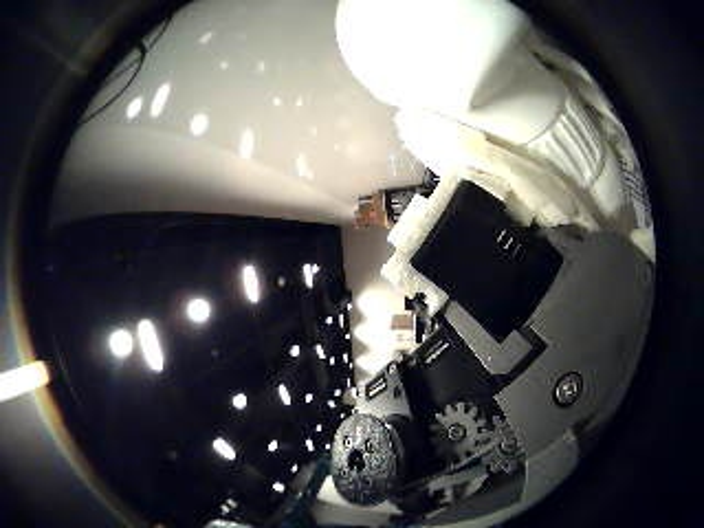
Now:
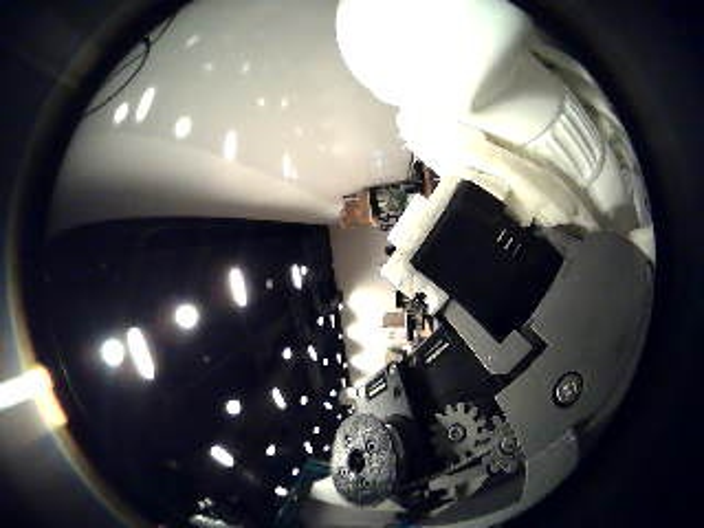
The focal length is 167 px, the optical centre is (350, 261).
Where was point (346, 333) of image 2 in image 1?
[353, 333]
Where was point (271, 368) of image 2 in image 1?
[279, 365]
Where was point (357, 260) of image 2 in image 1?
[369, 262]
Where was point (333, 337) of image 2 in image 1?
[340, 337]
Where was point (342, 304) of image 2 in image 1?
[350, 305]
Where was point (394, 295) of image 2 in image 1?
[403, 298]
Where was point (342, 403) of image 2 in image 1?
[346, 403]
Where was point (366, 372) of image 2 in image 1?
[371, 373]
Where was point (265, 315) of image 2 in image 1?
[275, 313]
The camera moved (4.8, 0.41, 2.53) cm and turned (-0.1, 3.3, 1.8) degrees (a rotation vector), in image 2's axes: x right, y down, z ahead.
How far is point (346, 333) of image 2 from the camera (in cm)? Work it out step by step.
In image 1: (353, 333)
Lens distortion: small
Corrected for the turn = (353, 333) rotated by (0.1, -3.3, -1.8) degrees = (346, 333)
Shift in x = 346 - 346 = 0 px, too small to triangulate
Estimated depth ≈ 694.9 cm
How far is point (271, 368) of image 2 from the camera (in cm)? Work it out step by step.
In image 1: (279, 365)
Lens distortion: too large to triangulate
Estimated depth ≈ 341.8 cm
